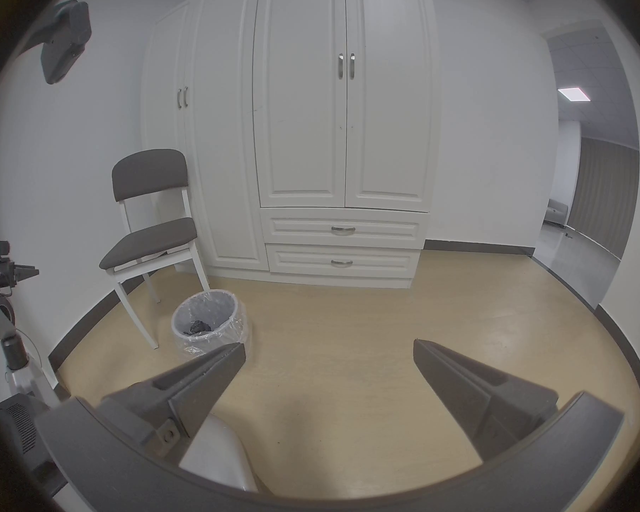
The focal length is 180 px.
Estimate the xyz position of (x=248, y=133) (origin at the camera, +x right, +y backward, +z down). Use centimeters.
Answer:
(-31.8, -68.7, -53.5)

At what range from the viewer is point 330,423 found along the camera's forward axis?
0.425 metres

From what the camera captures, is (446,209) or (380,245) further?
(446,209)

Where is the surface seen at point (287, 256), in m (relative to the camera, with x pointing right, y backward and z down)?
(-0.171, -0.961, 0.000)

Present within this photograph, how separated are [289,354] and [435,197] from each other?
4.591 feet

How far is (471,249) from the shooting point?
136.0 cm

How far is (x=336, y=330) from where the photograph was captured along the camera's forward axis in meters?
0.756

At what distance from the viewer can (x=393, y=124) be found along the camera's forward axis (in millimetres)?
611

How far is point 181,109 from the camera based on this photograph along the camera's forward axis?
24.82 inches

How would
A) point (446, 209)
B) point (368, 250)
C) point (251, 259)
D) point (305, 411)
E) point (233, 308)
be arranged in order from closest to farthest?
point (305, 411) → point (233, 308) → point (368, 250) → point (251, 259) → point (446, 209)

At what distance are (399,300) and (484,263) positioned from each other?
999 millimetres

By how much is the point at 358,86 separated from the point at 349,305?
3.199 feet

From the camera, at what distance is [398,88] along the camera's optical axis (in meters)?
0.533

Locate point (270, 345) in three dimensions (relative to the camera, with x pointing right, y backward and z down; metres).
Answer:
(-0.200, -0.683, 0.359)

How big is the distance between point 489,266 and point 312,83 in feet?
5.649

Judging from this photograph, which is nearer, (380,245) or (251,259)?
(380,245)

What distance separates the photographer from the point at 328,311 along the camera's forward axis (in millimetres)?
861

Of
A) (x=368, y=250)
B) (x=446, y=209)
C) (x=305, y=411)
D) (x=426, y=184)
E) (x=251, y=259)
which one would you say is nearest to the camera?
(x=305, y=411)

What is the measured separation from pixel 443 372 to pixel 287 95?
0.909m

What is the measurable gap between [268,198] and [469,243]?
1.648 metres

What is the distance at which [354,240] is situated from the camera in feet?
2.805

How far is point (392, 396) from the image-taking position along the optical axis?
485 millimetres
